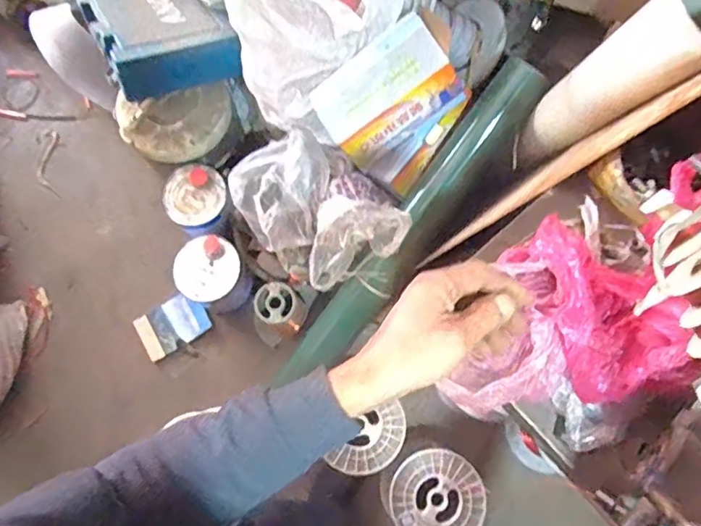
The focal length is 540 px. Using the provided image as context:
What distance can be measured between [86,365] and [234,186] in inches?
30.50

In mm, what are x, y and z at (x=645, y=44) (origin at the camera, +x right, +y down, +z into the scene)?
(379, -280, 698)

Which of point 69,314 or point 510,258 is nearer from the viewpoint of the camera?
point 510,258

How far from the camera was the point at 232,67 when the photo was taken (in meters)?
1.439

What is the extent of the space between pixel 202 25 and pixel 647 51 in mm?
1032

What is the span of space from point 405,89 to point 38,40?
112.2 cm

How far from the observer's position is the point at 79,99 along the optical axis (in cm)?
173.0

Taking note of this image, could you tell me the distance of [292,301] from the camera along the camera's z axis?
133.7 centimetres

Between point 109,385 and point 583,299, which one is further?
point 109,385

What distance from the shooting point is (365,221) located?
1106mm

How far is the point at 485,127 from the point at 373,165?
24.3 centimetres

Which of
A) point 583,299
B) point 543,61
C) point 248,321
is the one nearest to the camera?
point 583,299

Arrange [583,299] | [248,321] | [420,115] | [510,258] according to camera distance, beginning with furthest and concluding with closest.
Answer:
[248,321], [420,115], [510,258], [583,299]

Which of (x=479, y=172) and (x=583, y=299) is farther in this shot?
(x=479, y=172)

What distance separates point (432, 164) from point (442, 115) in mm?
104

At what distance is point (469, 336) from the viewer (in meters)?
0.388

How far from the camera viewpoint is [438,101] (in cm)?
111.8

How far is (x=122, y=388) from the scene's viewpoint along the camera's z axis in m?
1.526

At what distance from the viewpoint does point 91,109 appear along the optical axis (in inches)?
69.43

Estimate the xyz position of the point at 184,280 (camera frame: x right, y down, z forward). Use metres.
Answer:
(-0.423, 0.045, 1.386)

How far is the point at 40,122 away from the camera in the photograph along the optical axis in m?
1.802

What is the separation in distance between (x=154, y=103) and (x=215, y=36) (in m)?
0.228

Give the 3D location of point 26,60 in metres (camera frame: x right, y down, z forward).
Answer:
(-1.046, -0.653, 1.757)
